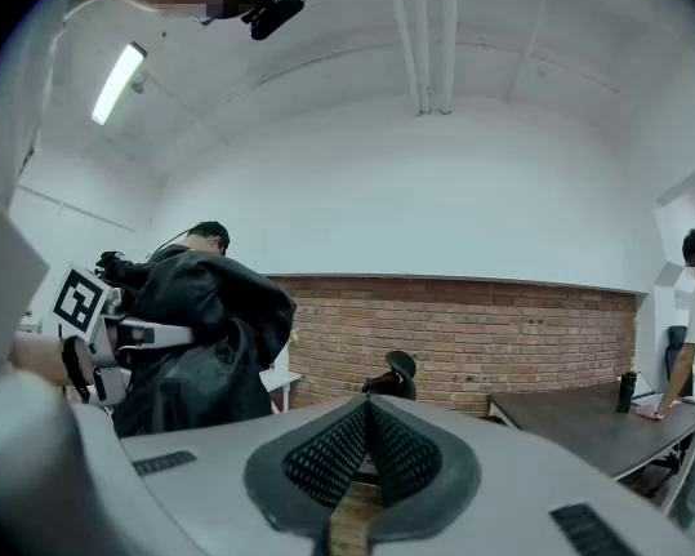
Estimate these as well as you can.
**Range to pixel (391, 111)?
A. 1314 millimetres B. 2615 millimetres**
A

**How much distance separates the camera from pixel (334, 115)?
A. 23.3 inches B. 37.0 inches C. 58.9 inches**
C

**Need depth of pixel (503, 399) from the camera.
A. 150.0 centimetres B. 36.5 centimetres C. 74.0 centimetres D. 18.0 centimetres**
C

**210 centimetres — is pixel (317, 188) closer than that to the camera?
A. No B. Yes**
B

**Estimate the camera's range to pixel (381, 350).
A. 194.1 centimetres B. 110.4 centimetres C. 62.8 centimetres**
B

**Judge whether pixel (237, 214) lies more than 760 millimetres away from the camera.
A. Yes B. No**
A

